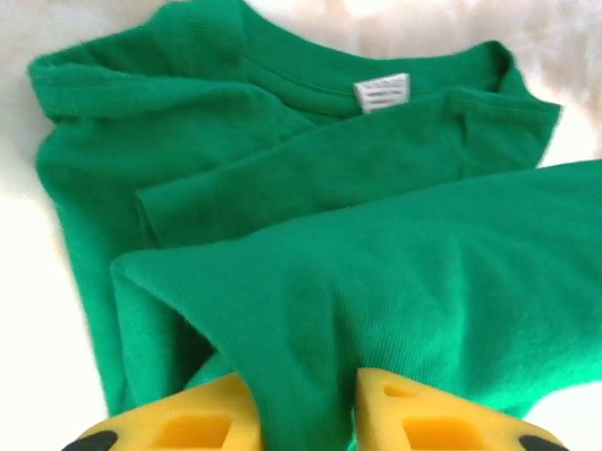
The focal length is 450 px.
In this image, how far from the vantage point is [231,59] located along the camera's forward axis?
0.150m

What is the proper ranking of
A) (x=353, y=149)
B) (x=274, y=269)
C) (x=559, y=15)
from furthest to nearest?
(x=559, y=15), (x=353, y=149), (x=274, y=269)

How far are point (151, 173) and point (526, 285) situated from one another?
110 millimetres

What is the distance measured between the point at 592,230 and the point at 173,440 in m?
0.129

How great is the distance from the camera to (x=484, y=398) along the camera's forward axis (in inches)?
4.08

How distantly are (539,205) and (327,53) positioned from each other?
10.1 cm

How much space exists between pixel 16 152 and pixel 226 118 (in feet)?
0.204

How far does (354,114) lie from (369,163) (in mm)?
22

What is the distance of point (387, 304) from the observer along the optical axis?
0.090 metres

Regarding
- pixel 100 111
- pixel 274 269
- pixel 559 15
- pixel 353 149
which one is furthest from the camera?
pixel 559 15

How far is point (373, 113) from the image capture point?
19.5 centimetres

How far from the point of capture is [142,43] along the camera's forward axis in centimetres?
13.2

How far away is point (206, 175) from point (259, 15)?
6.5 cm

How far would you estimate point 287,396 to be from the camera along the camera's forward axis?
73mm

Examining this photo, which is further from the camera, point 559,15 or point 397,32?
point 559,15

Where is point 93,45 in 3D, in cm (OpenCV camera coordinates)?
(-5.8, -5.1, 12.6)

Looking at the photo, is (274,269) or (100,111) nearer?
(274,269)

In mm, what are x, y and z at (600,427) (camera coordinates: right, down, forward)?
(307, 207, 441)

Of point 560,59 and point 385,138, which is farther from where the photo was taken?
point 560,59

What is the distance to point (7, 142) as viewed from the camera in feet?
0.413

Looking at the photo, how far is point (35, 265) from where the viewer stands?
0.133m

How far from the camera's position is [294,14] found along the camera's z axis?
17.5cm

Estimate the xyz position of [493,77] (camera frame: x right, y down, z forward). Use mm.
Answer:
(108, -83, 244)
